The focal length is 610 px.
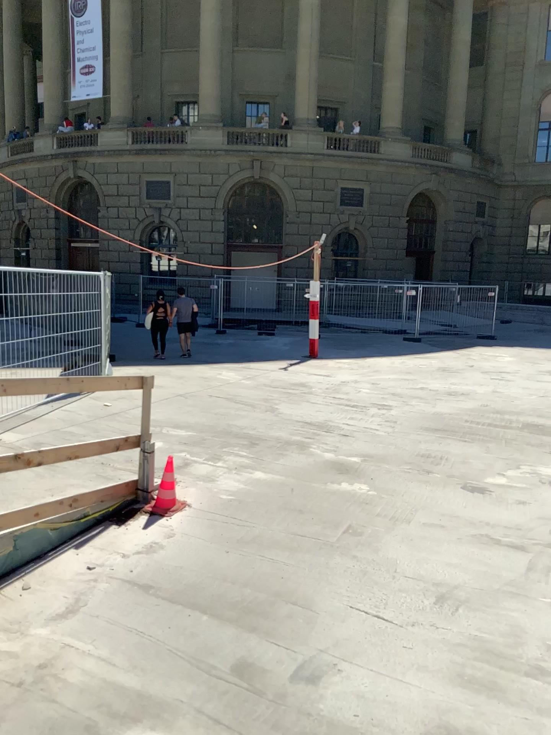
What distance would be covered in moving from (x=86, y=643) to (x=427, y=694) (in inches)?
76.5

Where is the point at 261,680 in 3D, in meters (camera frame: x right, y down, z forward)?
(-0.08, 1.67, 3.22)

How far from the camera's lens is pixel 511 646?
356 centimetres

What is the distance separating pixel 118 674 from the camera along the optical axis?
10.7 feet

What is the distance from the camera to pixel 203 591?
160 inches

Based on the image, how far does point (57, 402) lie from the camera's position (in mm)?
4449

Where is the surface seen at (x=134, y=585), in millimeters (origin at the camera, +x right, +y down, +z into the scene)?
(-975, 1514, 4188)

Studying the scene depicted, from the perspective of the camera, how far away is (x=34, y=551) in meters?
4.48

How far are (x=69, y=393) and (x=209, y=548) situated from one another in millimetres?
1577

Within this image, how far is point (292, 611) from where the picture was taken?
3855mm

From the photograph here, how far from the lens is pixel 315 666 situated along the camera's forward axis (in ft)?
11.0

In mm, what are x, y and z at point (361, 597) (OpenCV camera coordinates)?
(561, 1532, 4027)

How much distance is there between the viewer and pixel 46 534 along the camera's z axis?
4.57 metres

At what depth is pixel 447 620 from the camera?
149 inches
